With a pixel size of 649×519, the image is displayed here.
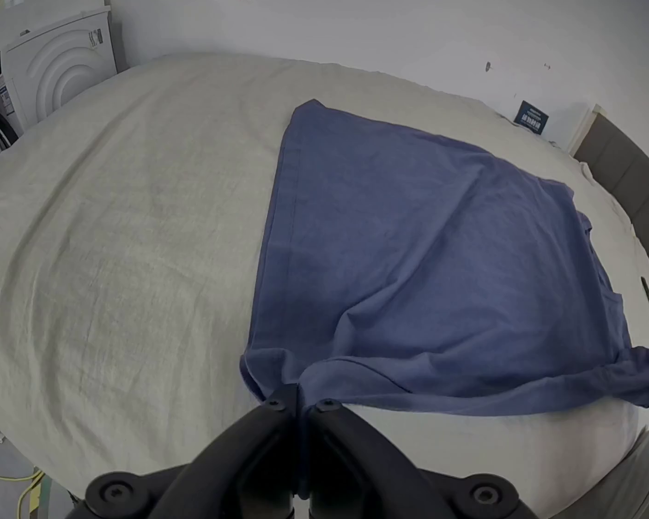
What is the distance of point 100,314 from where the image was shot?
16.0 cm

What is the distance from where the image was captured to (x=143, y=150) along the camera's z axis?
11.56 inches

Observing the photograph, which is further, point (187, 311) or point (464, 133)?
point (464, 133)

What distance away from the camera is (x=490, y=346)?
0.675 ft

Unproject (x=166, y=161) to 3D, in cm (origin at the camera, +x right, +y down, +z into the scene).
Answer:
(-20.2, -13.1, 28.4)

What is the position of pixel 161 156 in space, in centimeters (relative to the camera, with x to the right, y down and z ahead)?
(-21.5, -14.2, 28.9)

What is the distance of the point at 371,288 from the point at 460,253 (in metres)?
0.125

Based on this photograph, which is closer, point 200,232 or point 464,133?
point 200,232

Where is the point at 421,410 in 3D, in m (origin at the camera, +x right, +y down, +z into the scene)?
(0.074, 0.110, 0.165)

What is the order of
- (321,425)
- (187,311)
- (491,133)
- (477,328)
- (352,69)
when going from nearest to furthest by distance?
(321,425), (187,311), (477,328), (491,133), (352,69)

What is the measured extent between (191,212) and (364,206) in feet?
0.595

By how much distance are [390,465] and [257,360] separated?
0.414ft

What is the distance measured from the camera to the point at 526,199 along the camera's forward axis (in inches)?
15.11

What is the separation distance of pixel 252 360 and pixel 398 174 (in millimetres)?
288

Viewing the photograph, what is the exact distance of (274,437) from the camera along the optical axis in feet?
0.224

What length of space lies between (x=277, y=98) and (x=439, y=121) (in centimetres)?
36.2

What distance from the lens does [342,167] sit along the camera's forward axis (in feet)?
1.045

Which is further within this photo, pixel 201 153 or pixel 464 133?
pixel 464 133

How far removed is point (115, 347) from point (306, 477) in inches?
6.69

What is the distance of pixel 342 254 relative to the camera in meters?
0.237

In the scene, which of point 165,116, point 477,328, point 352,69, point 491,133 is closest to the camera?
point 477,328

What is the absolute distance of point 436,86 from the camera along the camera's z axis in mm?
871

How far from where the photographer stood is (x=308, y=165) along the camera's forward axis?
1.019 ft
